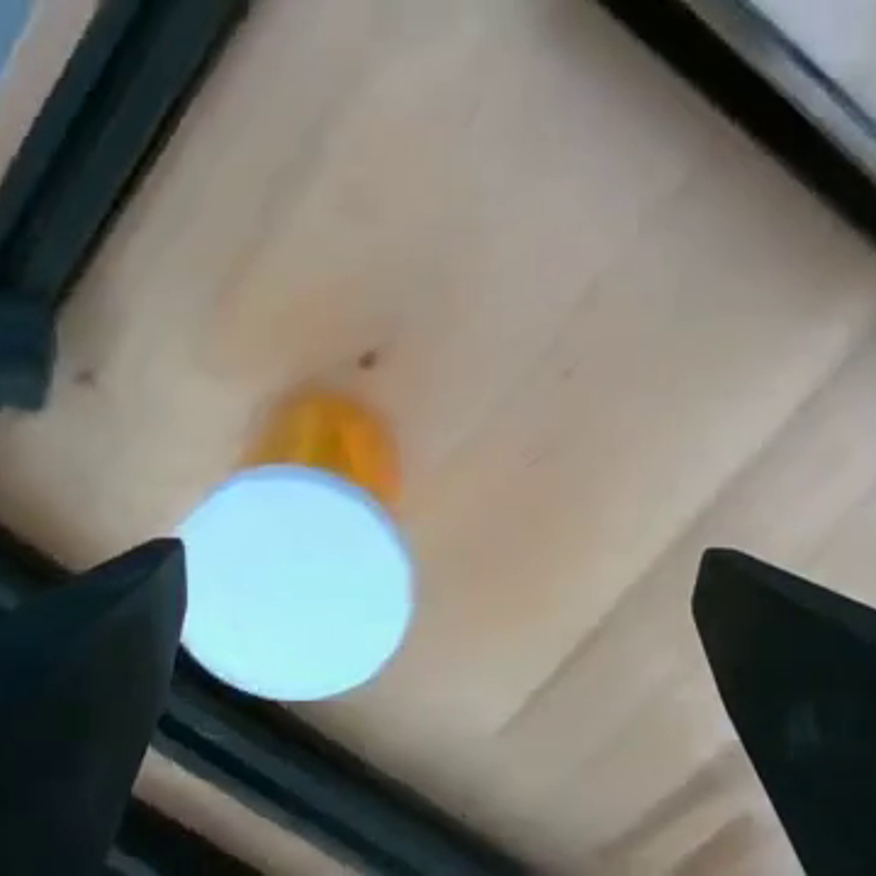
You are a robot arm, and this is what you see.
Distance, please: fingertips to the white cap. Report lengths in mm. Answer: 37 mm
